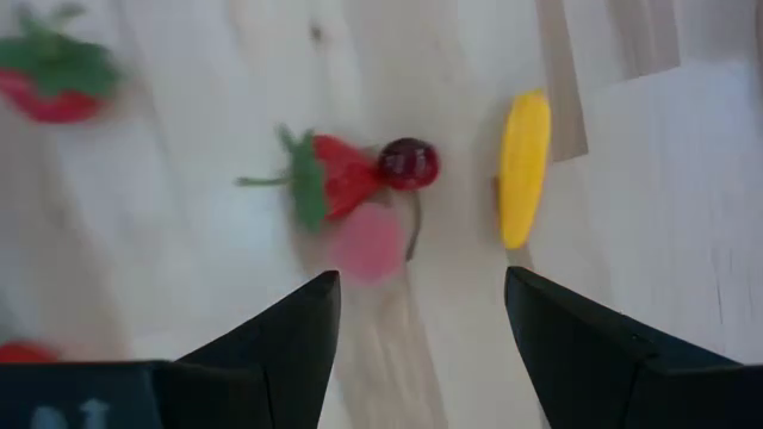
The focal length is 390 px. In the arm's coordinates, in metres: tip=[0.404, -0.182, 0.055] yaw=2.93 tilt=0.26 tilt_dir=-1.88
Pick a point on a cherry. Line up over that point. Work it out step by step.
Cherry: at (407, 161)
Where the gripper would land: (405, 248)
Gap right in the image ≈ -0.001 m
Gap up in the image ≈ 0.037 m
Image right, in the arm's axes = (cos(yaw), sin(yaw)) = (cos(2.93), sin(2.93)) = (-0.978, 0.210)
Image up, in the arm's axes = (-sin(yaw), cos(yaw)) = (-0.210, -0.978)
Move = gap right × image right + gap up × image up = -0.001 × (-0.978, 0.210) + 0.037 × (-0.210, -0.978) = (-0.007, -0.036) m
Goal = tip + move = (0.404, -0.182) + (-0.007, -0.036) = (0.397, -0.218) m
Length of the move = √((-0.007)² + (-0.036)²) = 0.037 m
Lined up before moving (within 0.02 m)? 0.037 ≥ 0.02, so no
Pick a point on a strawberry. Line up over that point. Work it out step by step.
Strawberry: at (328, 179)
Where the gripper would land: (405, 248)
Gap right in the image ≈ -0.029 m
Gap up in the image ≈ 0.031 m
Image right, in the arm's axes = (cos(yaw), sin(yaw)) = (cos(2.93), sin(2.93)) = (-0.978, 0.210)
Image up, in the arm's axes = (-sin(yaw), cos(yaw)) = (-0.210, -0.978)
Move = gap right × image right + gap up × image up = -0.029 × (-0.978, 0.210) + 0.031 × (-0.210, -0.978) = (0.022, -0.036) m
Goal = tip + move = (0.404, -0.182) + (0.022, -0.036) = (0.426, -0.218) m
Length of the move = √(0.022² + (-0.036)²) = 0.042 m
Lined up before moving (within 0.02 m)? 0.042 ≥ 0.02, so no
